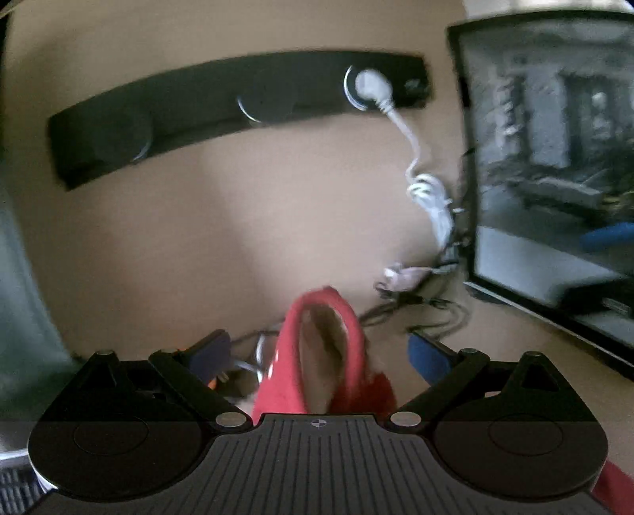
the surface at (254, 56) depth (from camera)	25.2 cm.
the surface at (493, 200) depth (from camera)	35.4 cm.
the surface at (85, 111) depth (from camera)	19.9 cm.
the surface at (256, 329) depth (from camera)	38.4 cm.
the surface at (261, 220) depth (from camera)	35.0 cm.
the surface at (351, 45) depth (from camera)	30.2 cm.
